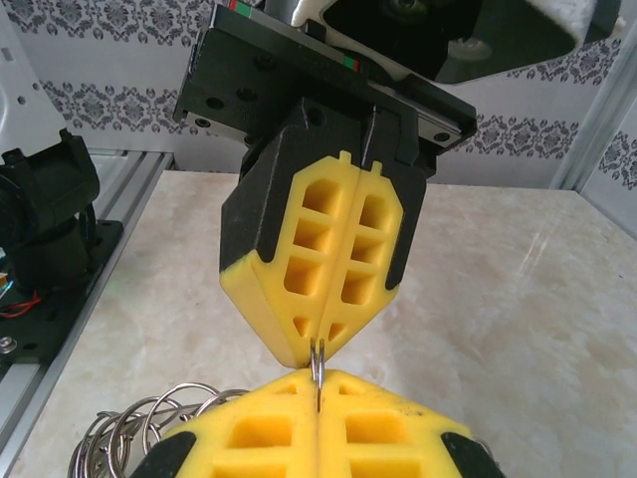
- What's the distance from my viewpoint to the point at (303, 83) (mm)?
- ~113 mm
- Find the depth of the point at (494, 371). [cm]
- ~35.9 cm
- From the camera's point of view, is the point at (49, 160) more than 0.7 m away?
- no
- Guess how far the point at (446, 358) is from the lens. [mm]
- ~366 mm
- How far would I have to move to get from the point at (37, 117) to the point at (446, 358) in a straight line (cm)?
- ~39.9 cm
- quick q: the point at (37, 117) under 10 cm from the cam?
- no
